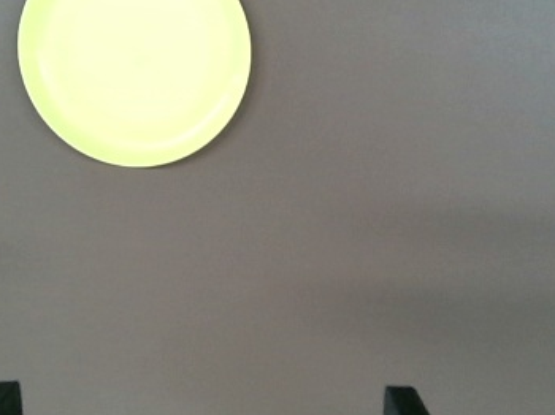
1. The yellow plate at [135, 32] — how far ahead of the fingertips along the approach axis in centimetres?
35.4
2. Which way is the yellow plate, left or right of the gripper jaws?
left
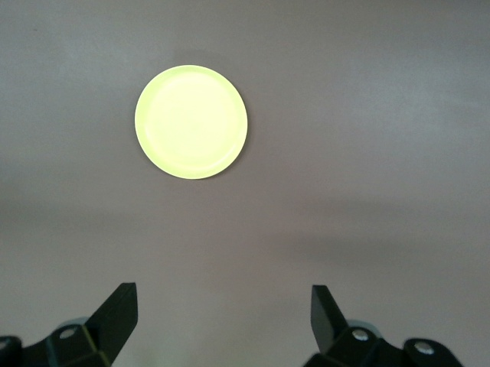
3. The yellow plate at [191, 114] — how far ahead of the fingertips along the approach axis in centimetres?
35.3
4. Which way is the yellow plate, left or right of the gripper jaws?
left
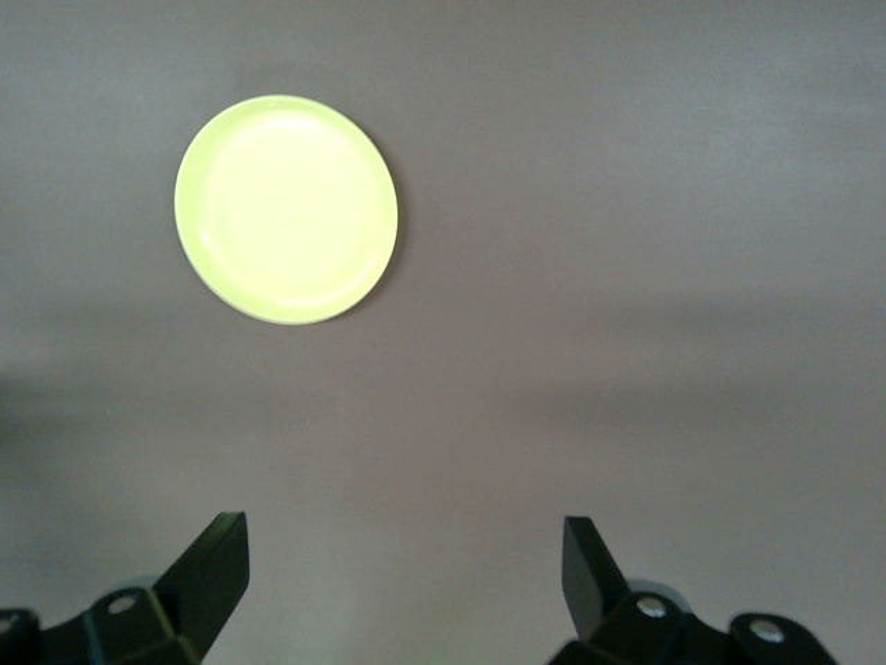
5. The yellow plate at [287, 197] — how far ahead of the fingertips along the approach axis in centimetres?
31.0
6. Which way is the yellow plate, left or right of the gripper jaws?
left
